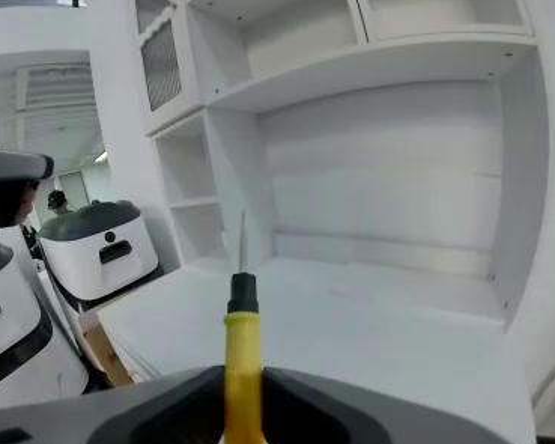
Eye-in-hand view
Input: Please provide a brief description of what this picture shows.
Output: A gripper holds a yellow tool with a black collar and a thin, pointed shaft in front of a white desk with an open hutch, with white and dark-grey equipment to the left.
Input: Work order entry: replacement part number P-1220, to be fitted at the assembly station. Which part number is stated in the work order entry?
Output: P-1220
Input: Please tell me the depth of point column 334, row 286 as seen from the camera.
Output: The camera sees point column 334, row 286 at a depth of 576 millimetres.
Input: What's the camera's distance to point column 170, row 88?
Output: The distance from the camera to point column 170, row 88 is 597 millimetres.
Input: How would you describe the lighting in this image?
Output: Bright and fairly even
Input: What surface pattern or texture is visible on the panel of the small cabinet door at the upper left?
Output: A fine ribbed or woven texture
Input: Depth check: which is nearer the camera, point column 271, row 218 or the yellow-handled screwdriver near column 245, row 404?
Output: Of the two, point column 271, row 218 and the yellow-handled screwdriver near column 245, row 404, the one nearest the camera is the yellow-handled screwdriver near column 245, row 404.
